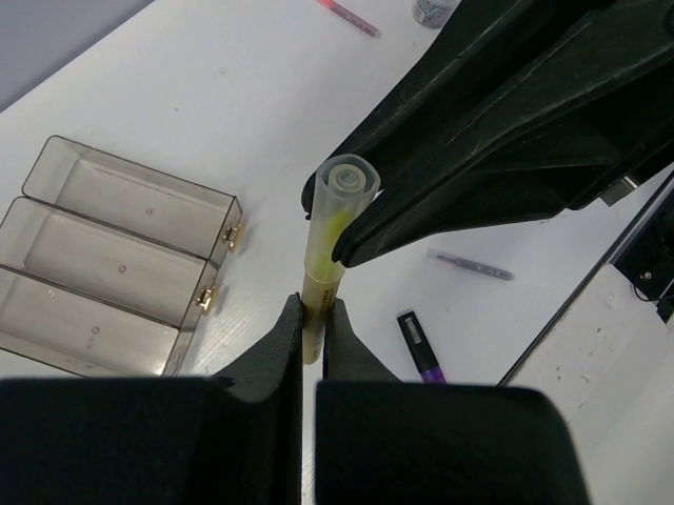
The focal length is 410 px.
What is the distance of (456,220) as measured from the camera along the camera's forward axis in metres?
0.113

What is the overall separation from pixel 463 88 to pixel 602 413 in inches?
23.55

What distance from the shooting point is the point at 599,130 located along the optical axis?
107 mm

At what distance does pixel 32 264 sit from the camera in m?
0.493

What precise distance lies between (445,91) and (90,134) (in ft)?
1.873

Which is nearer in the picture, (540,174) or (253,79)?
(540,174)

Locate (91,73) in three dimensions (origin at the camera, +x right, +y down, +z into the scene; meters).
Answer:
(-0.326, -0.243, 0.543)

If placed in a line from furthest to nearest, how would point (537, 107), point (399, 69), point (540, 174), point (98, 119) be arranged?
point (399, 69)
point (98, 119)
point (540, 174)
point (537, 107)

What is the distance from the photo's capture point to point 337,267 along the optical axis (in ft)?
0.377

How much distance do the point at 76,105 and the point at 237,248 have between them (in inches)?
11.26

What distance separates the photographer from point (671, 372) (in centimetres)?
55.6

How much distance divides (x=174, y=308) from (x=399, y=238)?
0.453m

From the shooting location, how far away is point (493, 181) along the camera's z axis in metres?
0.118

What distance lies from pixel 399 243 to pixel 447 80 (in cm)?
4.0

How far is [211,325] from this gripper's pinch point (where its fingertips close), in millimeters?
388

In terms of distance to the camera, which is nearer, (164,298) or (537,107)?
(537,107)

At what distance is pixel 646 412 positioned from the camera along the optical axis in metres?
0.544

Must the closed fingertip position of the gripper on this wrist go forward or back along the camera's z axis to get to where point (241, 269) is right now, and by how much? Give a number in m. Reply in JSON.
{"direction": "forward", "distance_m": 0.368}

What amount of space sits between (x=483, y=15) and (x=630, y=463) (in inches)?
25.64

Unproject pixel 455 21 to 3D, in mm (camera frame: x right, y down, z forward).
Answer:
(26, -51, 89)

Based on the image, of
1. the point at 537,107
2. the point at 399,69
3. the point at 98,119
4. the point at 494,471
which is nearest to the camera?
the point at 494,471

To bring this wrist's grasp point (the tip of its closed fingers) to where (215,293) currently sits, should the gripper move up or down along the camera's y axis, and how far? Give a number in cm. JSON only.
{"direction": "down", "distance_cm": 2.7}

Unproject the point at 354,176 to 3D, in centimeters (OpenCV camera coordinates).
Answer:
(0.4, -1.7, 9.1)

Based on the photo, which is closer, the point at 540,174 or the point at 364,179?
the point at 364,179

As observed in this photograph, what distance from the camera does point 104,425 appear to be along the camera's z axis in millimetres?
32

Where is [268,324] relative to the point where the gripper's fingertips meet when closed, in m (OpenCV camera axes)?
(-0.077, 0.068, 0.359)

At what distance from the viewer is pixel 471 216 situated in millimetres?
115
